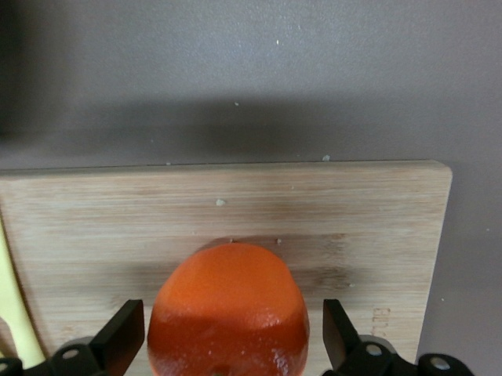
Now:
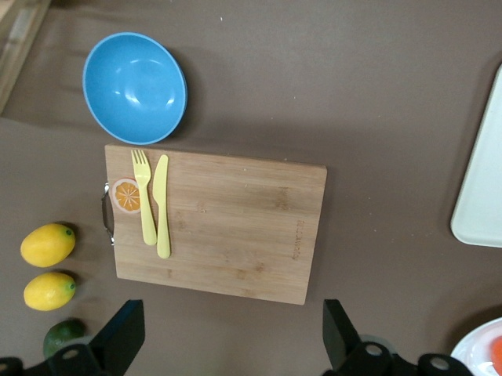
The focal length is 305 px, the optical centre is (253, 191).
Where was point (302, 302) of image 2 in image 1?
out of view
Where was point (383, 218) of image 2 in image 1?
out of view
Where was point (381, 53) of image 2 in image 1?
out of view
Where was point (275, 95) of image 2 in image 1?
out of view
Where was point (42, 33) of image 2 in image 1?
out of view
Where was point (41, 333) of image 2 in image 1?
out of view
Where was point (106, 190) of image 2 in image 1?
out of view
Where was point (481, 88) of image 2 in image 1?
out of view
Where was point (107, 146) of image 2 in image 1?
out of view
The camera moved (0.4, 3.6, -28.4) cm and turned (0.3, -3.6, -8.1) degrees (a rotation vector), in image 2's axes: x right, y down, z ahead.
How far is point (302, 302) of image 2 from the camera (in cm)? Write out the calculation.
In image 1: out of view, so can't triangulate
Estimated depth: about 50.4 cm
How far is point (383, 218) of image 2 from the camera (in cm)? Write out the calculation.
In image 1: out of view, so can't triangulate
Estimated depth: about 45.0 cm
